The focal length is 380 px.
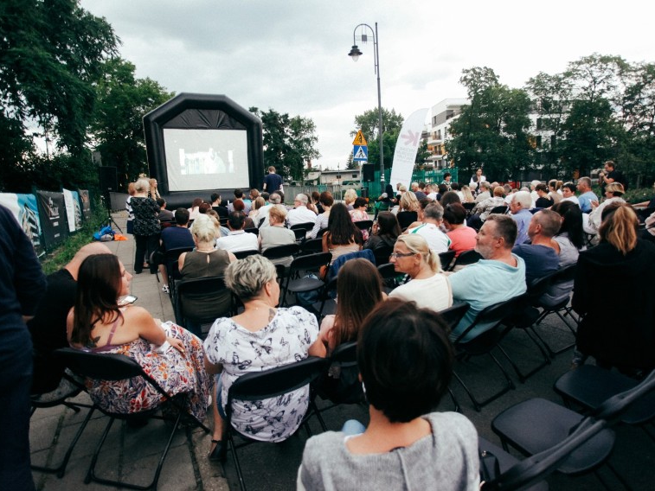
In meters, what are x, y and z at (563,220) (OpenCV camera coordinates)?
(2.43, -0.25, 3.87)

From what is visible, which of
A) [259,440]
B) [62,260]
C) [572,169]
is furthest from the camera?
[572,169]

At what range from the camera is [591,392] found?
2.12 m

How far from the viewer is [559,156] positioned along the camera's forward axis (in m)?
36.0

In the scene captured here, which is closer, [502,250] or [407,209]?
[502,250]

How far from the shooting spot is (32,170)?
19367 millimetres

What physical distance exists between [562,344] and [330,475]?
3552 mm

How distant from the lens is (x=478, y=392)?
115 inches

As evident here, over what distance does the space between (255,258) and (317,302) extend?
2.46m

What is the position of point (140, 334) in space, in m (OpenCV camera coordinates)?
(-1.08, 0.52, 2.21)

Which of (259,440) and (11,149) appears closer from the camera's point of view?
(259,440)

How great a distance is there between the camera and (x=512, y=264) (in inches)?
114

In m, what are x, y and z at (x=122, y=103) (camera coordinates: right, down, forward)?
(-18.37, -12.77, 34.27)

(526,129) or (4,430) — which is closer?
(4,430)

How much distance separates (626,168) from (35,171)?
42.6m

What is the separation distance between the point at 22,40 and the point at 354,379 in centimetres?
2148

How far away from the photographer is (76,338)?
6.91 feet

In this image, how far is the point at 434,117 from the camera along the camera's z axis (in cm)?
7155

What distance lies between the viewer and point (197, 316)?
11.7ft

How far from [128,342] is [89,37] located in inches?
926

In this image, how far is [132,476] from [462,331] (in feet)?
7.73

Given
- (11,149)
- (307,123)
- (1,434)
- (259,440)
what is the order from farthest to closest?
1. (307,123)
2. (11,149)
3. (259,440)
4. (1,434)

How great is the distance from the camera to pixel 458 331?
2890 millimetres
